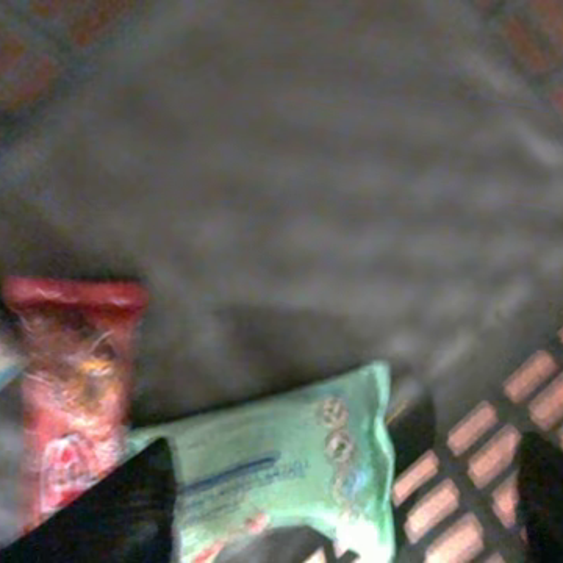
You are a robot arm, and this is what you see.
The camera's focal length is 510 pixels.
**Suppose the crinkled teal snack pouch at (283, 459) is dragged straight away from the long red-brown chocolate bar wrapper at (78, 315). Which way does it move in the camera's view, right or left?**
right

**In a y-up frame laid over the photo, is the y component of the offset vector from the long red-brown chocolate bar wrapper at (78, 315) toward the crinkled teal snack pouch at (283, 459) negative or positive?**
negative

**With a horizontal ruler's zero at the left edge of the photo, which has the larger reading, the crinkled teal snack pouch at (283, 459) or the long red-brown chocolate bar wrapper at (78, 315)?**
the crinkled teal snack pouch

